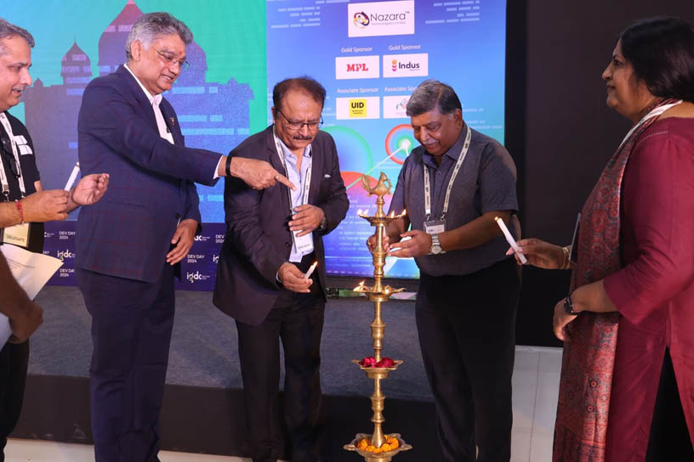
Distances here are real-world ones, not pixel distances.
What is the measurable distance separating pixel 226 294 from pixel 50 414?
134 centimetres

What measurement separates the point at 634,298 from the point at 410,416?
1.76m

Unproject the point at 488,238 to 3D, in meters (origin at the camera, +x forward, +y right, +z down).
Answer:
(2.58, 0.52, 0.03)

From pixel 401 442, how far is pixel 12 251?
136 cm

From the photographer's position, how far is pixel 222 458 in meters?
3.43

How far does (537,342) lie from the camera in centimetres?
523

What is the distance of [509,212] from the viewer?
8.79 feet

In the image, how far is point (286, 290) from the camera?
2991mm

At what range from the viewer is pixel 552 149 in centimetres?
505

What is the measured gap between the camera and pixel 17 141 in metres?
2.48

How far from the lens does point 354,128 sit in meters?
5.78

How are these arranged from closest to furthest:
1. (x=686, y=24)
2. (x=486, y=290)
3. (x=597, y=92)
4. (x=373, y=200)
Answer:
(x=686, y=24)
(x=486, y=290)
(x=597, y=92)
(x=373, y=200)

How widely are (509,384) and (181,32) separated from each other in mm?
1858

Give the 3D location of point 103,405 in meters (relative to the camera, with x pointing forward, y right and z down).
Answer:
(2.74, -0.94, 0.67)

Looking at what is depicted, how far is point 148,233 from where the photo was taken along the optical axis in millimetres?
2741

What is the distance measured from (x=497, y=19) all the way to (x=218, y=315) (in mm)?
3009

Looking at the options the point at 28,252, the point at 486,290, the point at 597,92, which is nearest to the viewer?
the point at 28,252

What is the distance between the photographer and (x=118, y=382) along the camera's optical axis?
2.77 meters

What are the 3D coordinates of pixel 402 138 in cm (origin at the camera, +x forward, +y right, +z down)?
(568, 45, -74)

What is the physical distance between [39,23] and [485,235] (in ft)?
18.1

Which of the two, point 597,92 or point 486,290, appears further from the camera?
point 597,92

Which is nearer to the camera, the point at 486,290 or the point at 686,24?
the point at 686,24

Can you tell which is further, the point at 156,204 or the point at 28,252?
the point at 156,204
